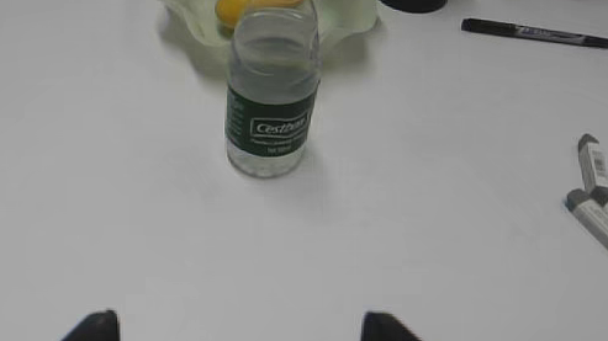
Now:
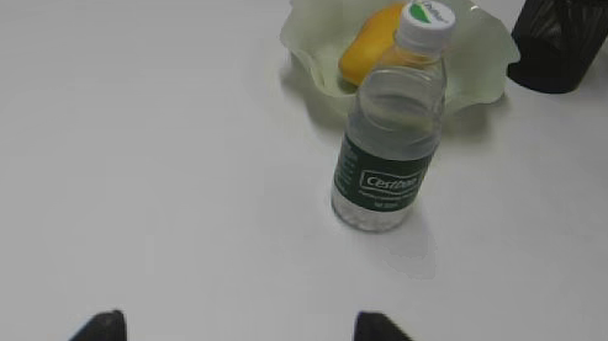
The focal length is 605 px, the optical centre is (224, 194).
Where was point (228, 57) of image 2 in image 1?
[100, 17]
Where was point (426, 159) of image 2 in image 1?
[310, 98]
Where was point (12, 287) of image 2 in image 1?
out of view
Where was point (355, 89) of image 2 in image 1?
[231, 36]
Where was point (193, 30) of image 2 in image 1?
out of view
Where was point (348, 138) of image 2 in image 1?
[231, 88]
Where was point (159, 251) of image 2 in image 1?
[57, 236]
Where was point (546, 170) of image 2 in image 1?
[426, 89]
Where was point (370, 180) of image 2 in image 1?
[260, 127]
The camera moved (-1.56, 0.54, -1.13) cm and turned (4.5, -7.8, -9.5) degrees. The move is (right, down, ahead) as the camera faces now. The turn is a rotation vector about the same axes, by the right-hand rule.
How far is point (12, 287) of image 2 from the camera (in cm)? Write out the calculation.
Same point in image 1: out of view, so can't triangulate
Depth ≈ 40.6 cm
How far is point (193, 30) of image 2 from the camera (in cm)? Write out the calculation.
Same point in image 1: out of view, so can't triangulate
Depth ≈ 63.4 cm
